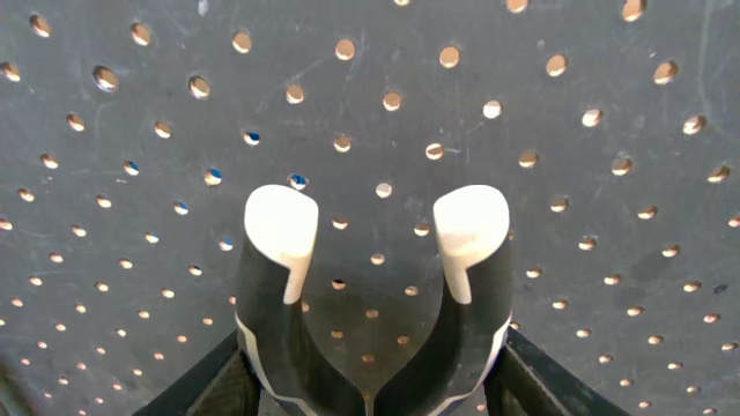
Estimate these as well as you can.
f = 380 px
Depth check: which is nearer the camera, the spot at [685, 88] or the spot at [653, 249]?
The spot at [685, 88].
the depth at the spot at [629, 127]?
95mm.
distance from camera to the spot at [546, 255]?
119mm.
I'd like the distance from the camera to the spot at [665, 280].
121mm.
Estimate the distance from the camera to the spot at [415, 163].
107mm.
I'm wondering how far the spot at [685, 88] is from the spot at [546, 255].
57mm.
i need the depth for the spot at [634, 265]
119mm.
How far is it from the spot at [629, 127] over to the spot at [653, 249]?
44mm.
